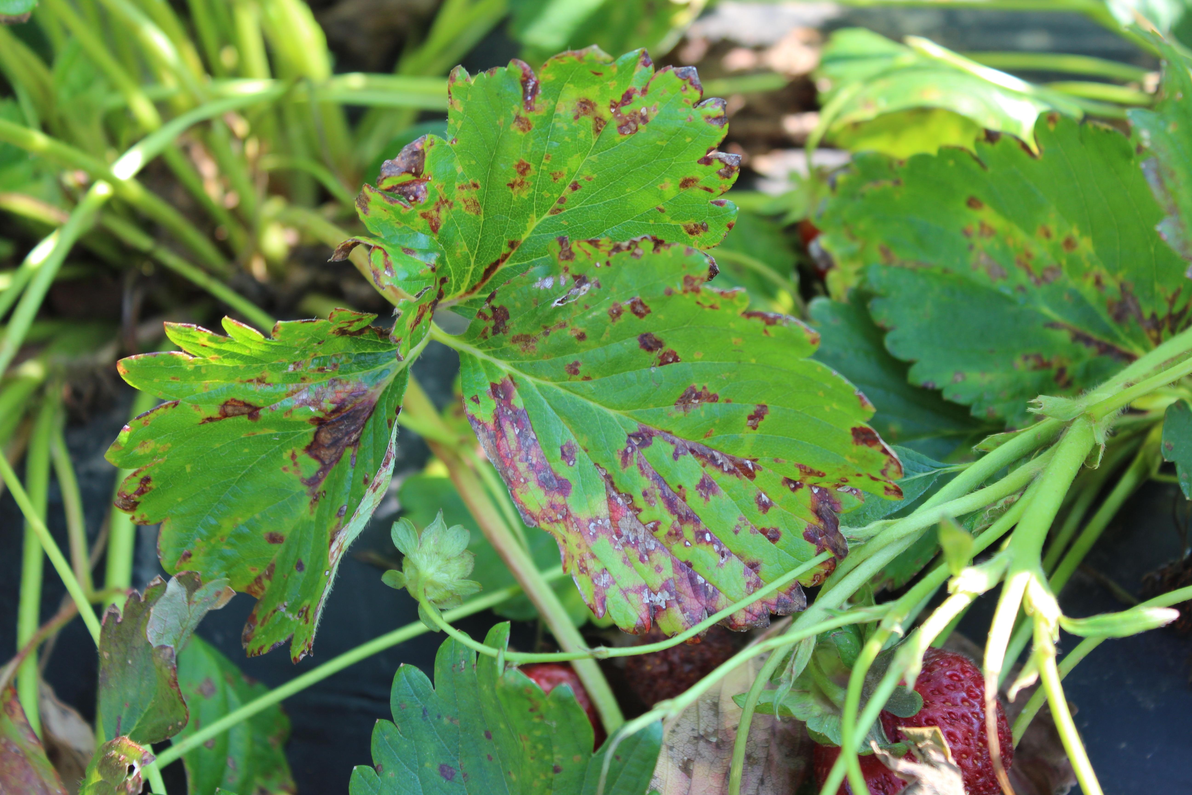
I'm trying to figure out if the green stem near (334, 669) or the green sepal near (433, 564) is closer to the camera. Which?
green sepal
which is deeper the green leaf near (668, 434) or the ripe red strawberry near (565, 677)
ripe red strawberry
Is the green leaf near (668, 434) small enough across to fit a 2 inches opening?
Nope
